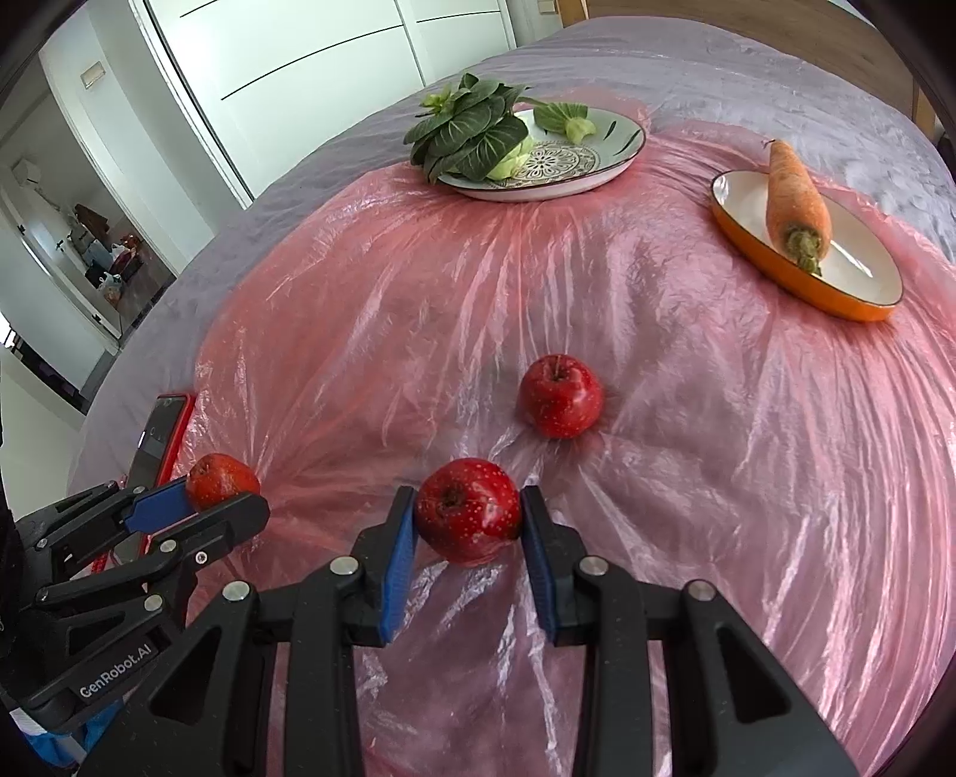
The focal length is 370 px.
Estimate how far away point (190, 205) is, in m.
0.923
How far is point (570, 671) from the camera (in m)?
0.096
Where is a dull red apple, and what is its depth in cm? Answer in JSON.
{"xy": [466, 505], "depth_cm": 9.9}
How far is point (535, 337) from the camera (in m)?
0.163
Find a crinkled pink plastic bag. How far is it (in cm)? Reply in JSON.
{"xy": [771, 449], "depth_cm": 10.4}
